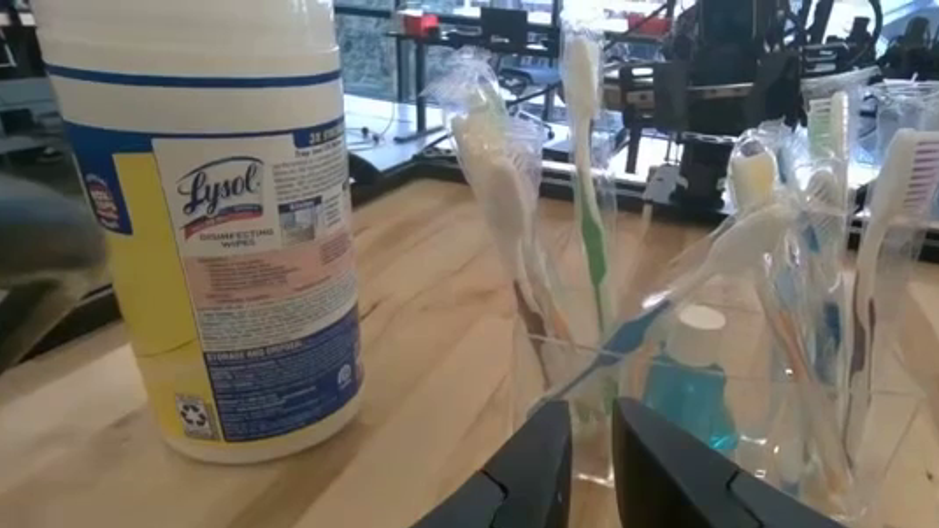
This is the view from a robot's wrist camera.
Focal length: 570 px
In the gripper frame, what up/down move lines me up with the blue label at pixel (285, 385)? Shift 66 millimeters down.
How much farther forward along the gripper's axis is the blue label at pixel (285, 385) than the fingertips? About 147 millimeters, forward only.
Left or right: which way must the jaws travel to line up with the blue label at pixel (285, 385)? Going by the photo, left.
